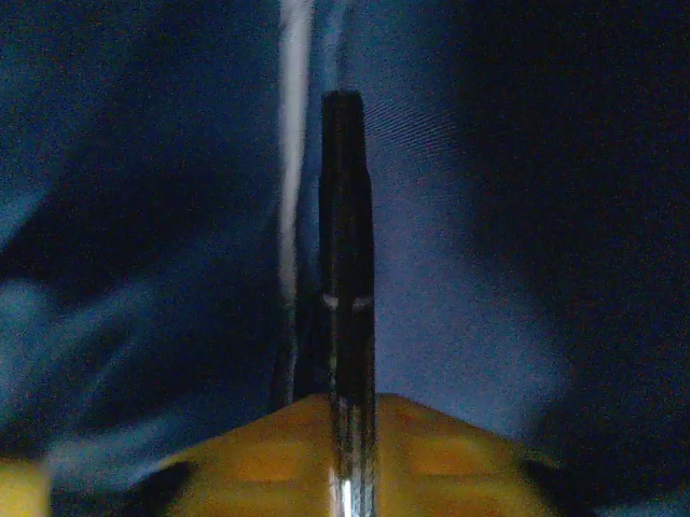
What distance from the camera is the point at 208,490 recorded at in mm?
58

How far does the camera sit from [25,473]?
89 mm

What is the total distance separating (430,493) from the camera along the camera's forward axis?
0.056m

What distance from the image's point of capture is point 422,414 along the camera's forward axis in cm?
8.1

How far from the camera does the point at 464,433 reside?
0.237 ft

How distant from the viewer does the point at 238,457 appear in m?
0.070

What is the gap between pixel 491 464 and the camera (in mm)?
66

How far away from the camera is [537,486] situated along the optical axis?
0.057 m

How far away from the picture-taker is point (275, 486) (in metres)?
0.059
